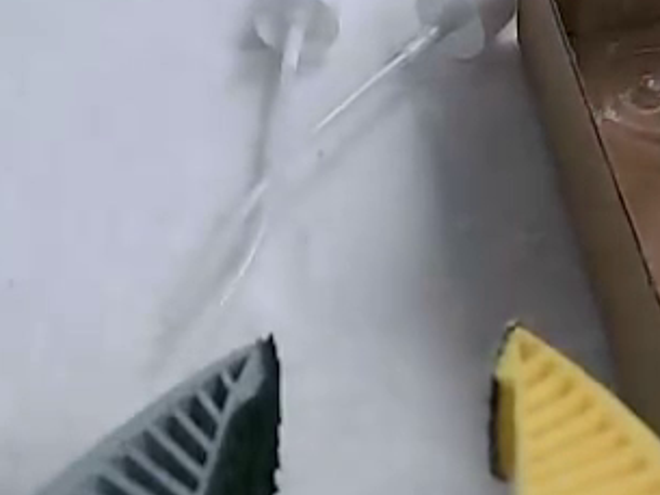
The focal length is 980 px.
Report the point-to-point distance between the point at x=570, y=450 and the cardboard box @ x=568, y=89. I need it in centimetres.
9.7

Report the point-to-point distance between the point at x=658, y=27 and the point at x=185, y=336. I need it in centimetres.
12.4

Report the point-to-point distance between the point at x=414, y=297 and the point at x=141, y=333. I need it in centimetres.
6.1

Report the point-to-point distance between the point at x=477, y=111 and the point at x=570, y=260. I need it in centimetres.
4.6

